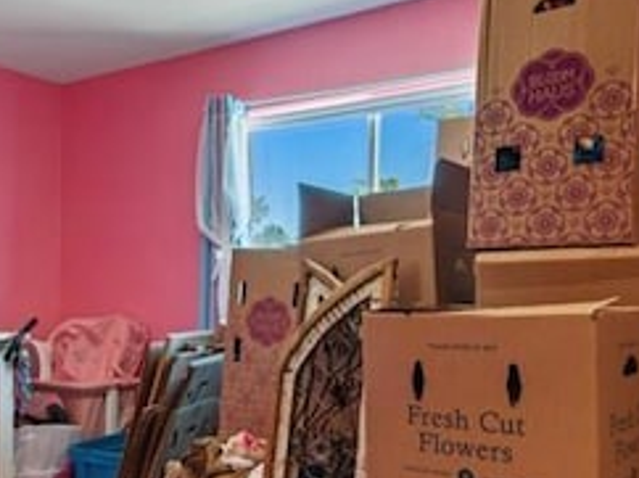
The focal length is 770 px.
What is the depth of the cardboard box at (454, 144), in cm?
276.2
